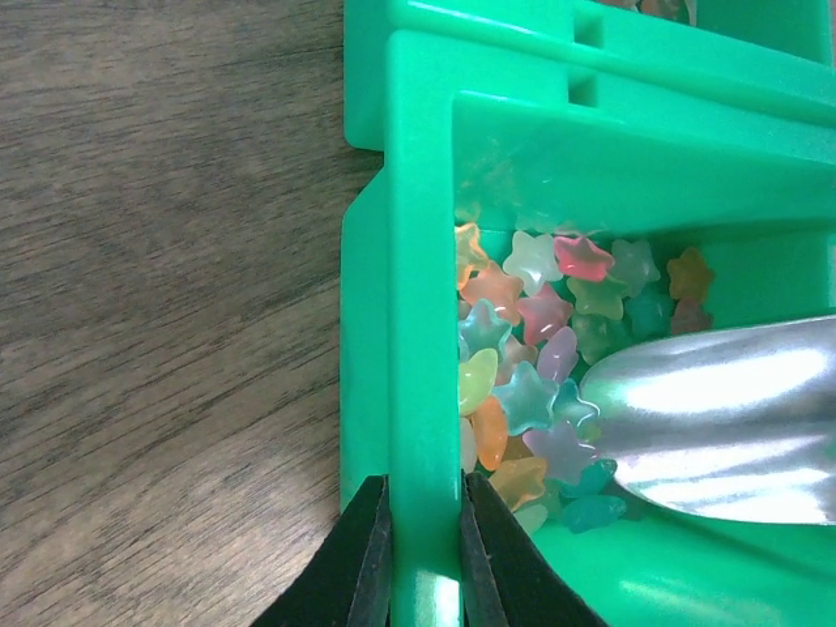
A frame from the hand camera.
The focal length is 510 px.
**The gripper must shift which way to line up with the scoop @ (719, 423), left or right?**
My answer: right.

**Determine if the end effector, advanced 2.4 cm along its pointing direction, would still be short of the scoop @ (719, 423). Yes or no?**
Yes

